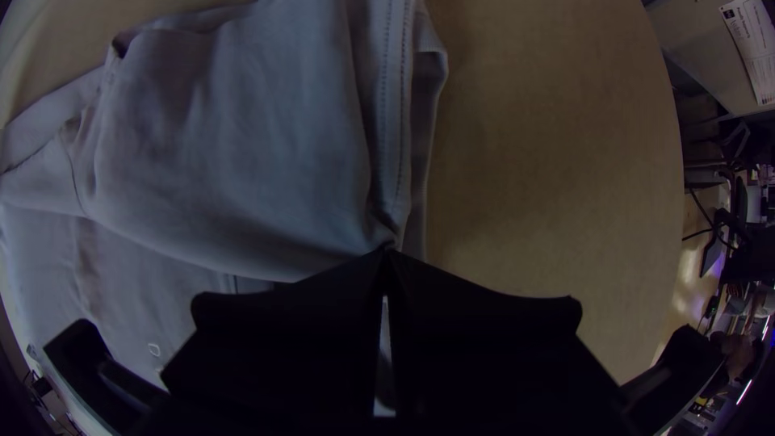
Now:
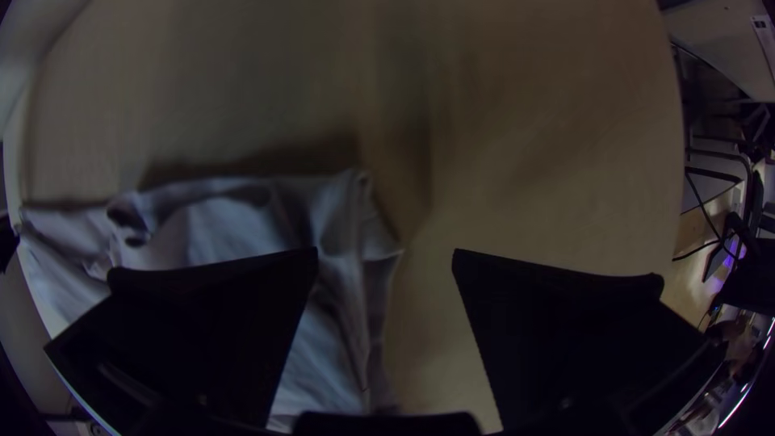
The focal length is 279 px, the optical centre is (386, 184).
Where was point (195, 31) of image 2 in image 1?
out of view
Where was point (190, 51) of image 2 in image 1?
out of view
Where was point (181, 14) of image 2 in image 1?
out of view
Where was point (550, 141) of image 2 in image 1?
[561, 30]
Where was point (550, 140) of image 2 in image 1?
[560, 29]
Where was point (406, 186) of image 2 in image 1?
[449, 27]
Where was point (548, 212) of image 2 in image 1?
[573, 84]
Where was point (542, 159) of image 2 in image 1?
[557, 39]
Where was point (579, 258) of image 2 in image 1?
[609, 144]
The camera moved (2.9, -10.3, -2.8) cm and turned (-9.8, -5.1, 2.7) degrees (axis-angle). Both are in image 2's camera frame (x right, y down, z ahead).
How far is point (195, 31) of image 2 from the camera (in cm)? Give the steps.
In image 1: out of view, so can't triangulate
Estimated depth ≈ 11.6 cm
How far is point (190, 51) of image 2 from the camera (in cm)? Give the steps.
In image 1: out of view, so can't triangulate
Estimated depth ≈ 11.8 cm
